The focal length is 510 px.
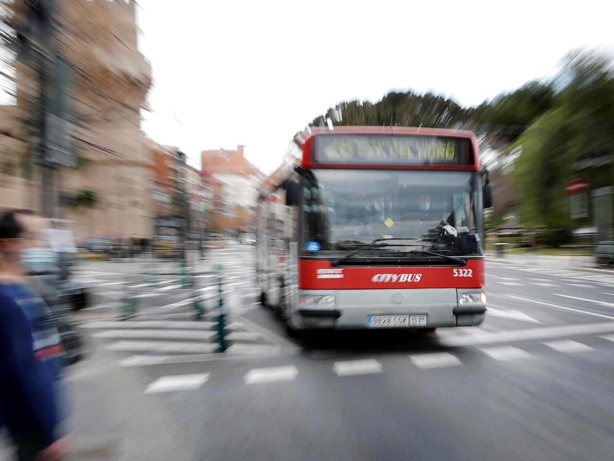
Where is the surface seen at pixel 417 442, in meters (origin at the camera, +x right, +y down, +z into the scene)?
(0.79, 1.51, 3.68)

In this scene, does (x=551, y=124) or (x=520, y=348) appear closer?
(x=520, y=348)

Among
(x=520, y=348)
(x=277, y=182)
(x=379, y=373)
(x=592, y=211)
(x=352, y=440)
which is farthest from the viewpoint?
(x=592, y=211)

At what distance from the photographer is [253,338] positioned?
26.6 feet

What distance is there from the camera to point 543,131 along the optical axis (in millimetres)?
30861

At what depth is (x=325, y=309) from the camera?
632 cm

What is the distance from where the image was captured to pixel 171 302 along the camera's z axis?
47.0ft

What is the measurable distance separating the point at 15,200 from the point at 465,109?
31.1m

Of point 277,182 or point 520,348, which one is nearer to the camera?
point 520,348

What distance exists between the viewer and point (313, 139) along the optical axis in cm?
663

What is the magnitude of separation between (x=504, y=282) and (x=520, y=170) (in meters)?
17.6

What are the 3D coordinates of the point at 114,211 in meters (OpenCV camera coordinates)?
(-8.42, -0.84, 22.24)

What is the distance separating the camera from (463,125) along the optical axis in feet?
107

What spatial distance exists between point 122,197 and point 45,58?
40.3ft

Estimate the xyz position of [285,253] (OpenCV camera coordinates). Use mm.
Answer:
(-320, 339, 7633)

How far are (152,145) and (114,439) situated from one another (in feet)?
33.8

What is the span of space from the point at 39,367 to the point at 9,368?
0.11m

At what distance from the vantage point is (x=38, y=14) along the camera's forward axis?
6147 mm

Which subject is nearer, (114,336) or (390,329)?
(390,329)

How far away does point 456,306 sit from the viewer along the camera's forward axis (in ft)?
21.5

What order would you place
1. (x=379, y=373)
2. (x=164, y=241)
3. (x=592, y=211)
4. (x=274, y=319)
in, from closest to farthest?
(x=379, y=373)
(x=274, y=319)
(x=592, y=211)
(x=164, y=241)

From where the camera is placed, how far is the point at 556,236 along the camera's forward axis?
44.8 metres

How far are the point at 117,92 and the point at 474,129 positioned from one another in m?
28.5
